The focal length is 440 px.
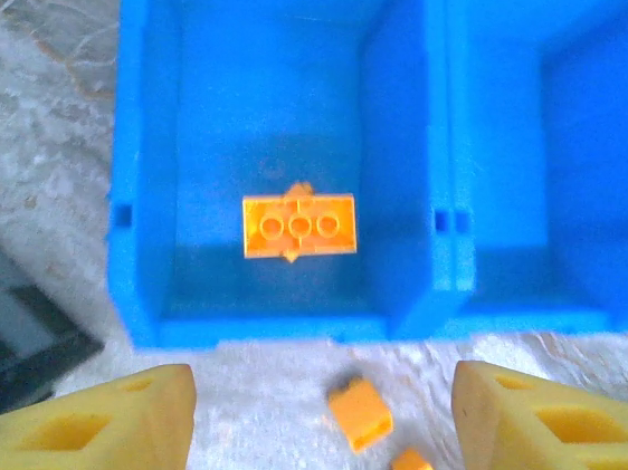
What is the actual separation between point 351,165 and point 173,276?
0.467ft

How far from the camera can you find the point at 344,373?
30.7 cm

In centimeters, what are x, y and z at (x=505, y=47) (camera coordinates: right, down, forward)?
(15.3, -15.0, 34.2)

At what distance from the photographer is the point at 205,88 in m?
0.30

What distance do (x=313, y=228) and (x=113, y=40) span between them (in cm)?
19.0

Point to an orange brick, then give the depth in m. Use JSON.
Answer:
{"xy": [298, 227], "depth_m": 0.248}

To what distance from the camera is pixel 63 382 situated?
0.27 metres

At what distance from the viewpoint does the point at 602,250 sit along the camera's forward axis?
0.29 metres

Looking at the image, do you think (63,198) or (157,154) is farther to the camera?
(63,198)

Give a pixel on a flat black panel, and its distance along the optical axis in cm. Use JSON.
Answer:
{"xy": [9, 339], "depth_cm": 20.0}

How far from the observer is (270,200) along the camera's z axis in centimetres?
24.4

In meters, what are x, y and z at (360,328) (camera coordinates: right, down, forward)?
(0.027, 0.054, 0.252)

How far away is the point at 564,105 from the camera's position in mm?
322

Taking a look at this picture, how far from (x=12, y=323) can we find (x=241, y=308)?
121mm

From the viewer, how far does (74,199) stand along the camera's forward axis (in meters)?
0.28

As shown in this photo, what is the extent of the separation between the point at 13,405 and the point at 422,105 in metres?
0.22

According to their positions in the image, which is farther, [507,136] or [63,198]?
[507,136]

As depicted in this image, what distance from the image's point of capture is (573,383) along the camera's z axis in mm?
339

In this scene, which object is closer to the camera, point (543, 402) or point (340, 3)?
point (543, 402)
